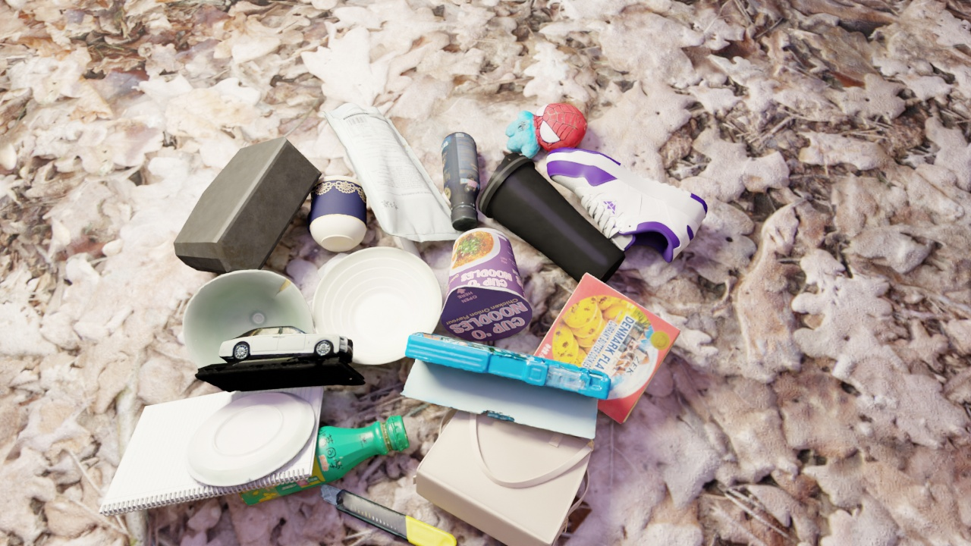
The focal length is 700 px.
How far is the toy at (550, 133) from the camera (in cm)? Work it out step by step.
Edge pixels: (506, 142), (587, 123)
True size ≈ 13.2 cm
Size in pixels = sqrt((587 - 506)^2 + (142 - 123)^2) = 83 px
Depth = focal length * true size / size in pixels = 700 * 13.2 / 83 = 111.3 cm
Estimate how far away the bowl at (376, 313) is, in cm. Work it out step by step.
Edge pixels: (311, 304), (442, 304)
True size ≈ 18.2 cm
Size in pixels = 442 - 311 = 131 px
Depth = focal length * true size / size in pixels = 700 * 18.2 / 131 = 97.3 cm
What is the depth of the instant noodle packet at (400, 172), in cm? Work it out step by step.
Edge pixels: (351, 103), (429, 241)
True size ≈ 24.1 cm
Size in pixels = sqrt((429 - 351)^2 + (241 - 103)^2) = 159 px
Depth = focal length * true size / size in pixels = 700 * 24.1 / 159 = 106.1 cm
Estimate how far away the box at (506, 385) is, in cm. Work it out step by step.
Edge pixels: (406, 354), (605, 399)
True size ≈ 25.0 cm
Size in pixels = sqrt((605 - 406)^2 + (399 - 354)^2) = 204 px
Depth = focal length * true size / size in pixels = 700 * 25.0 / 204 = 85.8 cm
